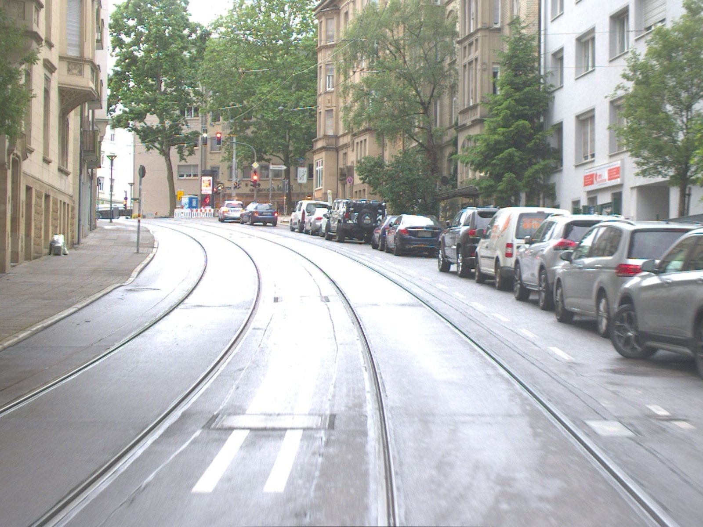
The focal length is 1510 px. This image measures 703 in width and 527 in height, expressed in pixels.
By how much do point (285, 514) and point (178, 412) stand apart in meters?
4.54

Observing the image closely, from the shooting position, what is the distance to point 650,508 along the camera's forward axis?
8268 millimetres

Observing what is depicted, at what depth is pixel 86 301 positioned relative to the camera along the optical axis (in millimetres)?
27036

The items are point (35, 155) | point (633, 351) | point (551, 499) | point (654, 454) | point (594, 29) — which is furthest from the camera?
point (594, 29)

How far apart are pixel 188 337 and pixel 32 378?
18.0 ft

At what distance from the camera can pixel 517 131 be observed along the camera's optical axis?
59.2 meters

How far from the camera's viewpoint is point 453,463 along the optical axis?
980cm

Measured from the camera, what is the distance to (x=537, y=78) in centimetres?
5962

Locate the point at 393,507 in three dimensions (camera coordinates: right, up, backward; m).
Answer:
(0.23, -1.34, -8.33)

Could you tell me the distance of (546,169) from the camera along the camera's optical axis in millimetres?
58011

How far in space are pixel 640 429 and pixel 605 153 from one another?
4428 cm

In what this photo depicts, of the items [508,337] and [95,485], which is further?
[508,337]

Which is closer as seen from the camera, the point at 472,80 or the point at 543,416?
the point at 543,416

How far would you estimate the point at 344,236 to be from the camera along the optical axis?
68.9 meters

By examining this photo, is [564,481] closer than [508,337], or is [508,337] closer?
[564,481]

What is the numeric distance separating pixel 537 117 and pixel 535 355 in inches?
1671

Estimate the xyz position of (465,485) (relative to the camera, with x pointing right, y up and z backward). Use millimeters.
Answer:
(690, -1336, -9122)

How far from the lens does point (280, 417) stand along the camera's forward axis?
12.0m

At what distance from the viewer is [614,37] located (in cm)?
5254

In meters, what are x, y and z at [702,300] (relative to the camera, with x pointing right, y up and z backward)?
(3.70, -0.39, -15.86)

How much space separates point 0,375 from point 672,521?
9501 mm

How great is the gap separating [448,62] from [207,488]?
6685 cm

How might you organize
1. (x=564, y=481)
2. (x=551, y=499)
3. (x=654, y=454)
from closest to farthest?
(x=551, y=499) → (x=564, y=481) → (x=654, y=454)
